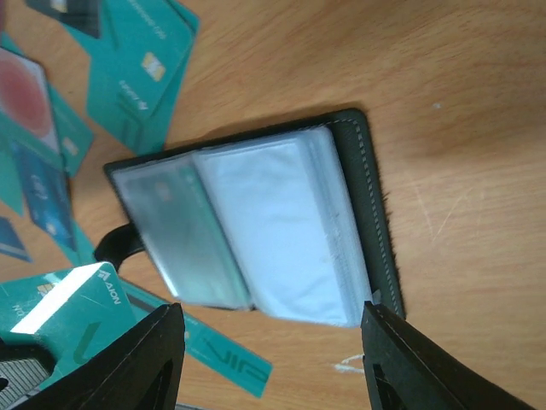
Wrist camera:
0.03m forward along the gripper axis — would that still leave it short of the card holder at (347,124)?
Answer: yes
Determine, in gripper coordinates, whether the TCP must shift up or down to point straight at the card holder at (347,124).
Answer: up
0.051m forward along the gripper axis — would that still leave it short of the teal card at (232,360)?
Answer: yes
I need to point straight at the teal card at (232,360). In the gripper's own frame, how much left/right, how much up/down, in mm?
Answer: left: 30 / down: 143
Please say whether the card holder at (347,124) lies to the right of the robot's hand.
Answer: yes
